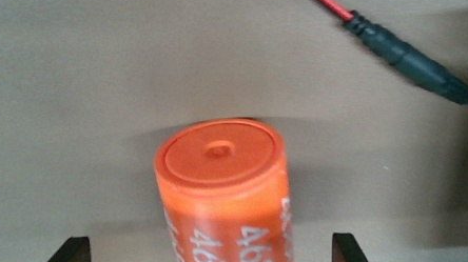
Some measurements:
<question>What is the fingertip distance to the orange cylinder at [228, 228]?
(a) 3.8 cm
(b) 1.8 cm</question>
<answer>a</answer>
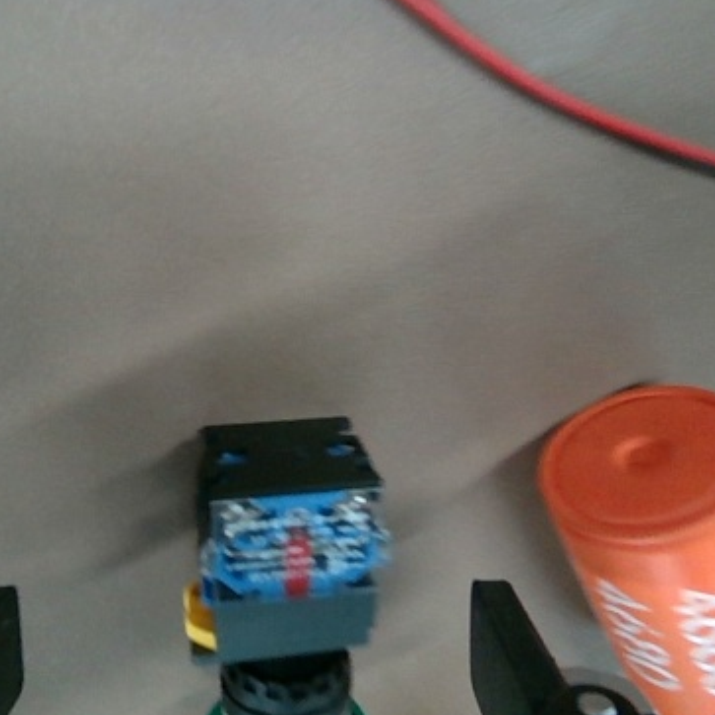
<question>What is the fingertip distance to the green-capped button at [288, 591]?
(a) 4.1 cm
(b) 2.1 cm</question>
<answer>b</answer>
